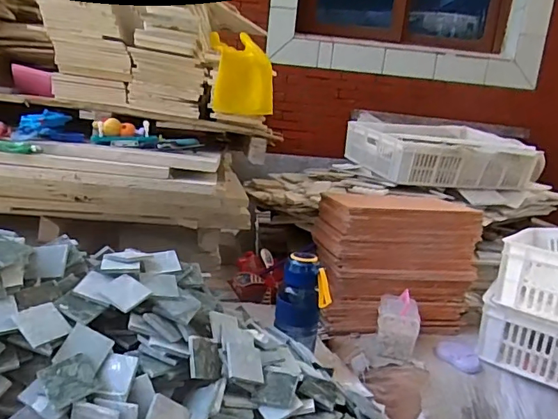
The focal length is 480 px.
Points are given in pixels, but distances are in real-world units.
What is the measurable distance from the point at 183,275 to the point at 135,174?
299 millimetres

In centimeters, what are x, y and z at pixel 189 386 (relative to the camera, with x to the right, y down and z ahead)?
(-11.2, 22.1, 60.3)

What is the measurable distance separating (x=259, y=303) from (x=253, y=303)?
0.060ft

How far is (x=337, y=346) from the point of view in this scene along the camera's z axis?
1134 mm

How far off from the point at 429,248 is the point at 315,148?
67.57 inches

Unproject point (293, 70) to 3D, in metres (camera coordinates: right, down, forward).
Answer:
(0.079, -0.764, 2.653)

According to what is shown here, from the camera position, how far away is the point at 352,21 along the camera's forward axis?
262.2 centimetres

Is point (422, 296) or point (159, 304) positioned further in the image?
point (422, 296)

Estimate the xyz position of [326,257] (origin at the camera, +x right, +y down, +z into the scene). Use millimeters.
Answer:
(120, 122, 1233)

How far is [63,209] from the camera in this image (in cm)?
112.8

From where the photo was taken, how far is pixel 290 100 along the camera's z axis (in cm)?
271.5

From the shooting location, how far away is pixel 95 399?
0.526 meters

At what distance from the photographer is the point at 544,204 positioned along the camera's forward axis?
194.9 centimetres

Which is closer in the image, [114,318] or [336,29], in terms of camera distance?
[114,318]

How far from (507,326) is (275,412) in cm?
71.5

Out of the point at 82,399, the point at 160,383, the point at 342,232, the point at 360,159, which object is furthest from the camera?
the point at 360,159

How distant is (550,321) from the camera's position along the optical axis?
3.349 ft

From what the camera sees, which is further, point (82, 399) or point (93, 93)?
point (93, 93)

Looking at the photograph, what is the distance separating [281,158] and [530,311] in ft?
6.284

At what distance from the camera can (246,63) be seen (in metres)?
0.981

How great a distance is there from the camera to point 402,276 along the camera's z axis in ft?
3.801

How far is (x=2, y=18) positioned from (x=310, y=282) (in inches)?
36.94

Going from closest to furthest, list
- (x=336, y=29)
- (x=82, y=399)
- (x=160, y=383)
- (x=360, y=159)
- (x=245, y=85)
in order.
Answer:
1. (x=82, y=399)
2. (x=160, y=383)
3. (x=245, y=85)
4. (x=360, y=159)
5. (x=336, y=29)
